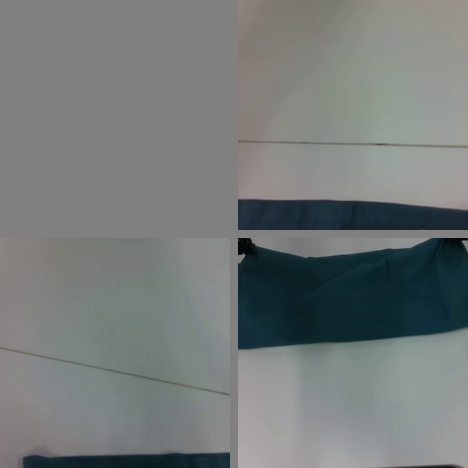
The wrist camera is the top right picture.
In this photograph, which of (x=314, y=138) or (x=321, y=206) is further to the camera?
(x=314, y=138)

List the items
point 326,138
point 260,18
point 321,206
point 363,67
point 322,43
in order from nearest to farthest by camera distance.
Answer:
point 321,206
point 326,138
point 363,67
point 322,43
point 260,18

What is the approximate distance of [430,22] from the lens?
20.66 inches

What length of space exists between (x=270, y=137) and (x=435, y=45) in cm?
29.9

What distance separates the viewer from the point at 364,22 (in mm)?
601

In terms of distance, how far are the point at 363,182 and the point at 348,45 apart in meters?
0.306

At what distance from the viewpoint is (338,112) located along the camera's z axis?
0.432 m

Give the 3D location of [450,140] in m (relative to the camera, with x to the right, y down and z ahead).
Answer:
(0.115, 0.030, 0.341)

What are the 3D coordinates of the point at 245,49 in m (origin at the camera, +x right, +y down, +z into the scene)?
(-0.245, -0.150, 0.675)

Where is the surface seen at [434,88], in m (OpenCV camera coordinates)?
(0.115, -0.037, 0.407)

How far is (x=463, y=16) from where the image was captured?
19.89 inches

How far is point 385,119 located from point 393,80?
8.1cm

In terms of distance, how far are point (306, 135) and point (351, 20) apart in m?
0.316

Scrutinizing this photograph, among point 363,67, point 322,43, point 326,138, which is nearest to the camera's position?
point 326,138

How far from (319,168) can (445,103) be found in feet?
0.610

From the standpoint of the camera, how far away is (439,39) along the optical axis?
0.481 metres

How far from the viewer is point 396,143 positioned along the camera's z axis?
36.1 centimetres

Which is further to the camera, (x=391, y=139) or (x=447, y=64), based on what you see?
(x=447, y=64)

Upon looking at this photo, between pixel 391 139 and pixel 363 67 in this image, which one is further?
pixel 363 67

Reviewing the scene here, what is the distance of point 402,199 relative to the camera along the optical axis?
307 mm

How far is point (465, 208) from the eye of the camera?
0.282 metres

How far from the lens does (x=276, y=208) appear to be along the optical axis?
1.101 feet

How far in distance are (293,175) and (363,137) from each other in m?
0.101
